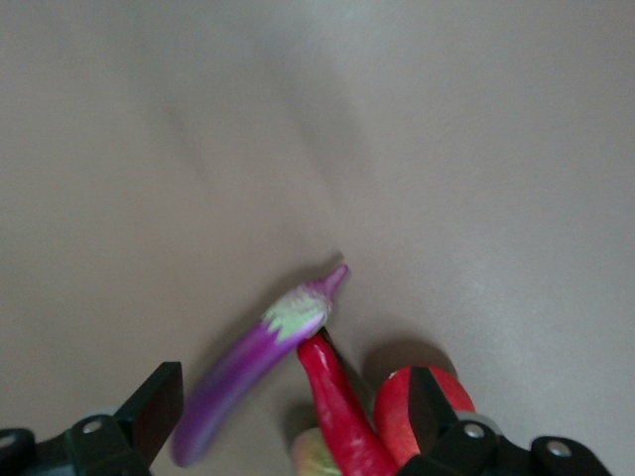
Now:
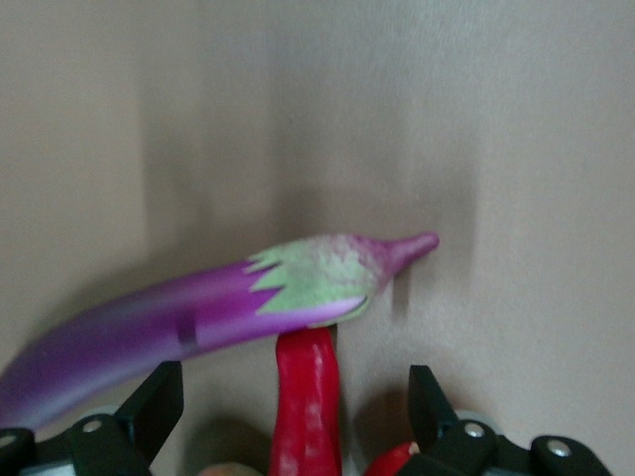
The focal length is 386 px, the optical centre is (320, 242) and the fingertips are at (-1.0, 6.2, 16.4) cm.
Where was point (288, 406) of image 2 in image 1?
[316, 385]
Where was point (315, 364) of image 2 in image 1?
[319, 356]
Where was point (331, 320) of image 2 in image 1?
[315, 329]
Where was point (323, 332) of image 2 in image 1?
[316, 337]
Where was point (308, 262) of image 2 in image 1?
[287, 308]
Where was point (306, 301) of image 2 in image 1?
[295, 327]
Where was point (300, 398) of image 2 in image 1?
[320, 378]
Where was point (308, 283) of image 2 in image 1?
[291, 318]
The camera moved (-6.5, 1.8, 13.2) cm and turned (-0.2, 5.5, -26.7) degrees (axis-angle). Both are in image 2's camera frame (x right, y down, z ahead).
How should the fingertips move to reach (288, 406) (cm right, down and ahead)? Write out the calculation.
Same point in image 1: (316, 385)
Lens distortion: small
With the camera's turn undone = (316, 385) rotated by (0.2, -5.5, 26.7) degrees = (216, 360)
Parallax in x = 216 - 288 = -72 px
Pixels from centre = 216 - 320 = -104 px
Depth = (focal length * move right - pixels from centre * move ahead) / parallax = (386 * (-6.5) - (-104) * 13.2) / (-72) = (-2509 - (-1372.8)) / (-72) = -1136.2 / (-72) = 15.8 cm
Right of the camera = (x - centre x) * depth / focal length = (288 - 320) * 15.8 / 386 = -1.3 cm
Down from the camera = (y - centre y) * depth / focal length = (406 - 242) * 15.8 / 386 = 6.7 cm
From the fingertips = (right, down, depth) - fingertips = (-1.3, 6.7, 15.8) - (-1.0, 6.2, 16.4) = (-0.3, 0.5, -0.6) cm
If I closed now, would that point be between the fingertips? yes
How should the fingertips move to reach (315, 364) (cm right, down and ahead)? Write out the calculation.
Same point in image 1: (319, 356)
Lens distortion: small
With the camera's turn undone = (319, 356) rotated by (0.2, -5.5, 26.7) degrees = (232, 335)
Parallax in x = 232 - 315 = -83 px
Pixels from centre = 232 - 320 = -88 px
Depth = (focal length * move right - pixels from centre * move ahead) / parallax = (386 * (-6.5) - (-88) * 13.2) / (-83) = (-2509 - (-1161.6)) / (-83) = -1347.4 / (-83) = 16.2 cm
Right of the camera = (x - centre x) * depth / focal length = (315 - 320) * 16.2 / 386 = -0.2 cm
Down from the camera = (y - centre y) * depth / focal length = (364 - 242) * 16.2 / 386 = 5.1 cm
From the fingertips = (right, down, depth) - fingertips = (-0.2, 5.1, 16.2) - (-1.0, 6.2, 16.4) = (0.8, -1.1, -0.2) cm
If I closed now, would that point be between the fingertips? maybe
